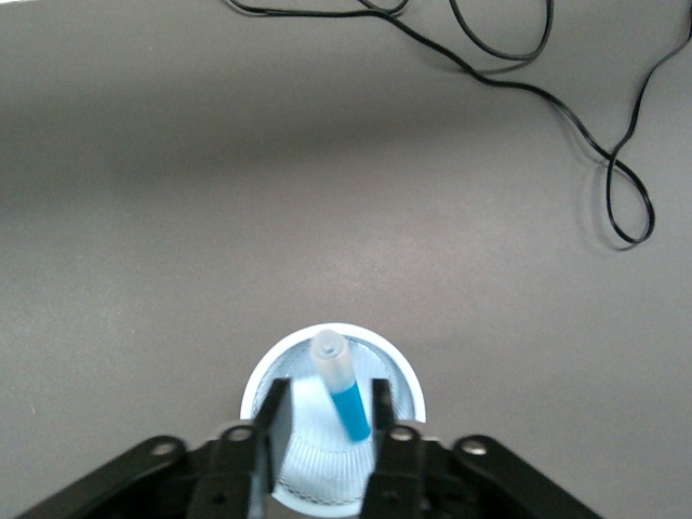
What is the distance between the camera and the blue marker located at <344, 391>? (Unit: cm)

24.2

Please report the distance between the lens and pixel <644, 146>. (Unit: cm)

35.3

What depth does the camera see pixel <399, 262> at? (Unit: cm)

32.3

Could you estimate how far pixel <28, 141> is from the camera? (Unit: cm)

33.3

